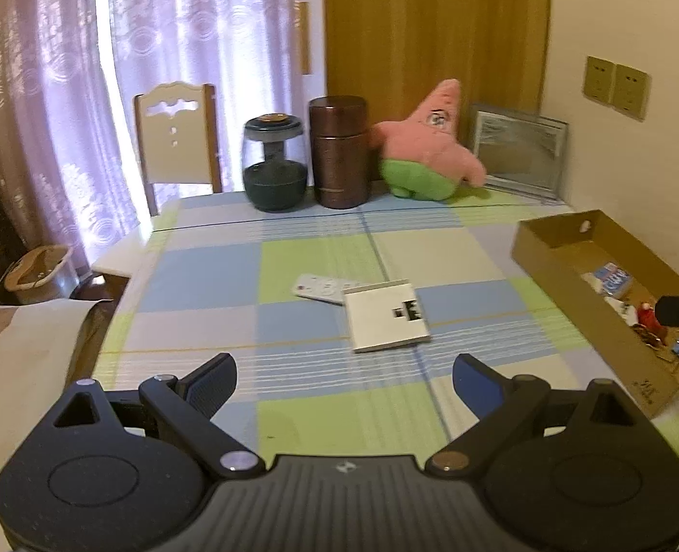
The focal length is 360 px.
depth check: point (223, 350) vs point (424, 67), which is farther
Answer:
point (424, 67)
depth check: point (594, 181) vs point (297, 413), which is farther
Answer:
point (594, 181)
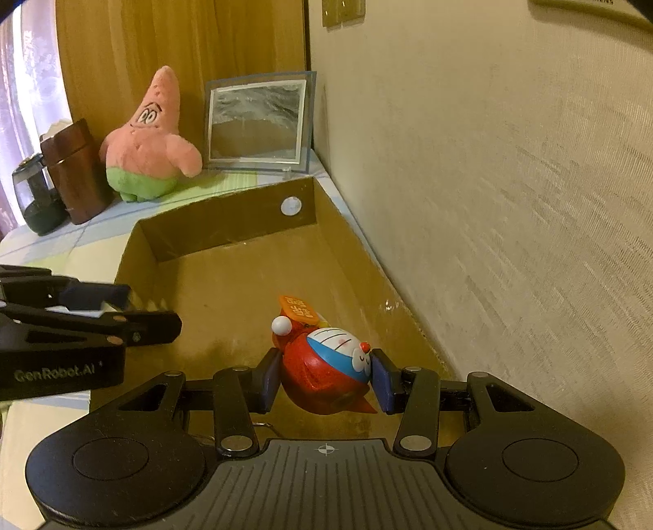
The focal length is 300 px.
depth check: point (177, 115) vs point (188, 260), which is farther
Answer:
point (177, 115)
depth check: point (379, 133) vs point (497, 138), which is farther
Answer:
point (379, 133)
